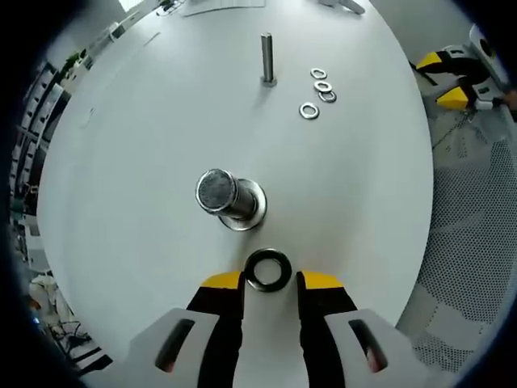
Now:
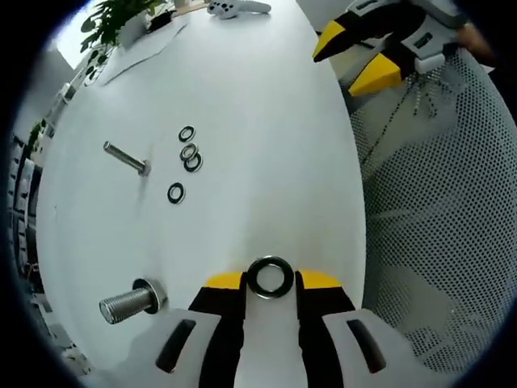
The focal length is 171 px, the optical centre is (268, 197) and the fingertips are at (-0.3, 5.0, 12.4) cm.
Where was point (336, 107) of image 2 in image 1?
[420, 109]
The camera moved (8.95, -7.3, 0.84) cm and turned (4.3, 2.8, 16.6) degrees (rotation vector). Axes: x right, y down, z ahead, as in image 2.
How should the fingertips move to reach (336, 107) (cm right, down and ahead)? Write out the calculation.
Match in image 1: (420, 109)
Lens distortion: too large to triangulate
Depth by eye ≈ 15.4 cm
Right of the camera ≈ 7.2 cm
Down from the camera ≈ -9.5 cm
From the fingertips = (right, down, depth) - fingertips = (7.2, -9.5, 15.4) - (-0.3, 5.0, 12.4) = (7.5, -14.5, 3.0) cm
Between the fingers? no
